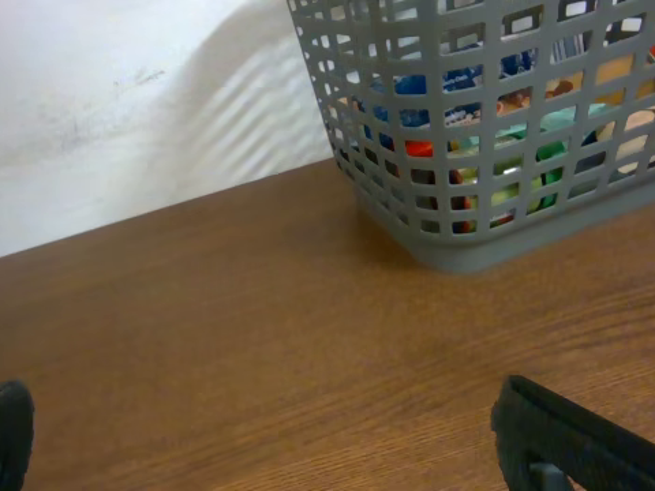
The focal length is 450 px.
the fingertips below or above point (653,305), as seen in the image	Below
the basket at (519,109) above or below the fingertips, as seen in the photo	Above
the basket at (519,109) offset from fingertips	Right 15.1cm / up 2.8cm / forward 21.6cm
